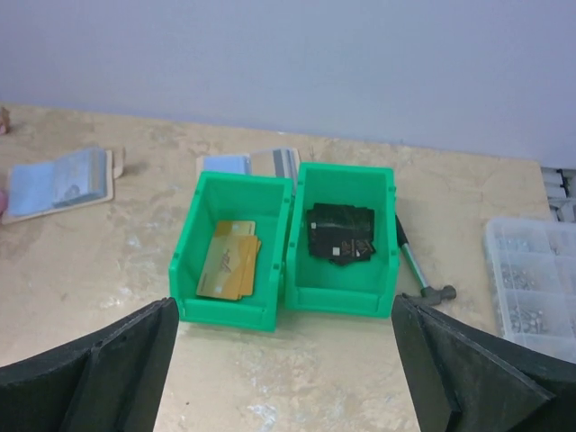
Tell me how far it is between the spot at <416, 407> and the spot at <42, 211>. I need it in inches.
23.7 inches
How far would I have to move to get from the spot at <382, 110> to the spot at <522, 82> in a straight line? I need it in inches.
7.2 inches
What's the camera's distance to the spot at <382, 110>? I need it in inches.
23.0 inches
Give me the depth of the spot at <42, 211>. I need it in inches.
22.3 inches
camera to the spot at <522, 82> distance pls
I need it in inches.
19.8 inches
